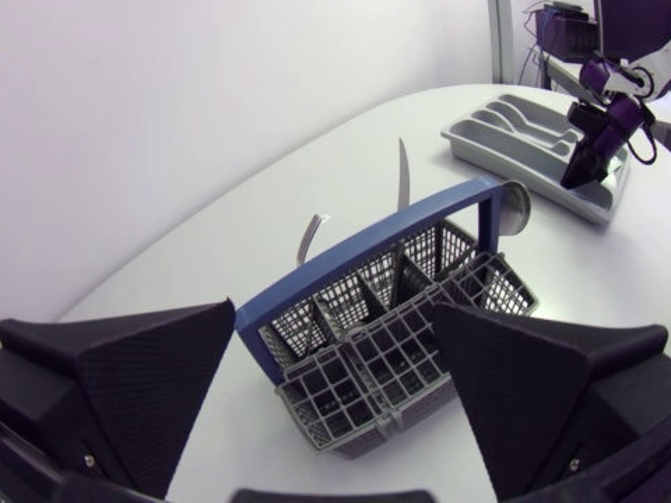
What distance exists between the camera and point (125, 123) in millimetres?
481

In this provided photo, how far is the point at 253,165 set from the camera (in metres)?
0.720

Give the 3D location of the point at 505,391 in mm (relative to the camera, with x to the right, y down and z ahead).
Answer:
(41, 35, 63)

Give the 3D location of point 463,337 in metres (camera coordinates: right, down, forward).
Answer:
(0.037, 0.026, 0.086)

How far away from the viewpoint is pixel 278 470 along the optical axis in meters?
0.287

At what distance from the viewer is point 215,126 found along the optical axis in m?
0.613

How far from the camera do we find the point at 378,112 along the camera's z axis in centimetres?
79.6

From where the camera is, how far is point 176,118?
0.548 metres

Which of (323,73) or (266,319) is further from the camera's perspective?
(323,73)

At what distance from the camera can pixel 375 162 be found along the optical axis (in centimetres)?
63.2

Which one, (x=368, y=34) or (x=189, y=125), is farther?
(x=368, y=34)

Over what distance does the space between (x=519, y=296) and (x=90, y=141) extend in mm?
718

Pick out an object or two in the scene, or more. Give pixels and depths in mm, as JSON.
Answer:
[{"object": "knife blade", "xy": [403, 176], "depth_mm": 287}]

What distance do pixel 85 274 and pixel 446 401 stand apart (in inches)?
29.11

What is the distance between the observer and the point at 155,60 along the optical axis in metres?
0.455

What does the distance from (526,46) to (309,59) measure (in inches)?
46.47

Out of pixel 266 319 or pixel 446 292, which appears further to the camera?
pixel 446 292

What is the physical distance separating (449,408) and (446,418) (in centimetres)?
1.1
